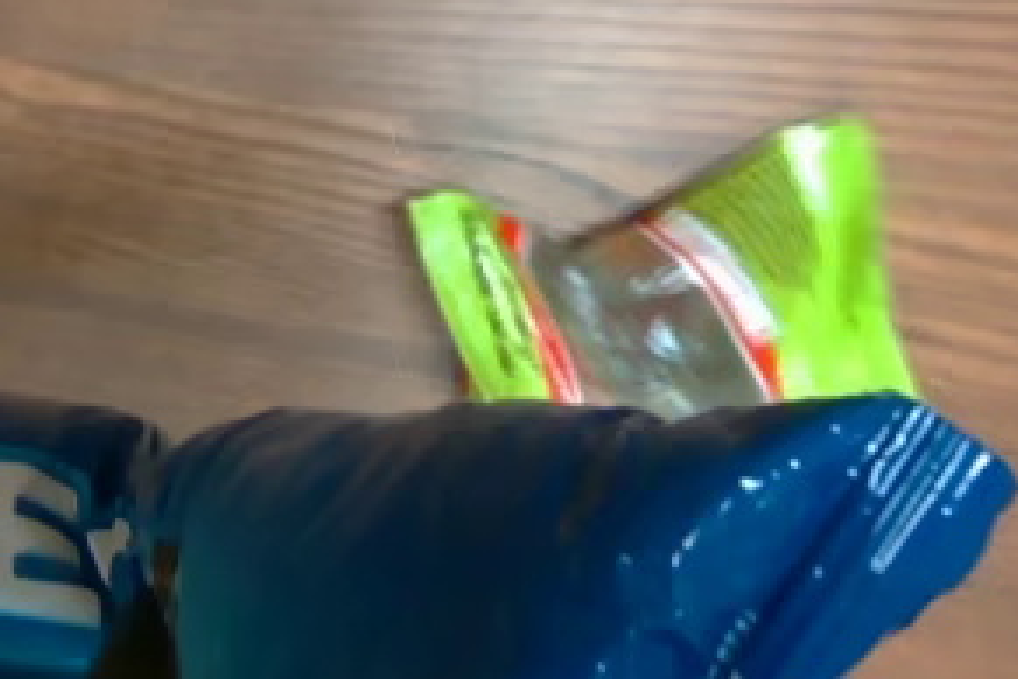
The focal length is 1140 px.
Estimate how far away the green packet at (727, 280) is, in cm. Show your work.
Actual size ~ 13.7 cm
Edges: (450, 327), (878, 255)
Apparent size = sqrt((878 - 450)**2 + (327 - 255)**2) = 434 px
Depth = focal length * actual size / apparent size = 1140 * 13.7 / 434 = 36.0 cm
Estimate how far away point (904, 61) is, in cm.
37.9
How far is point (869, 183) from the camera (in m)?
0.36
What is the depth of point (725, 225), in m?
0.35
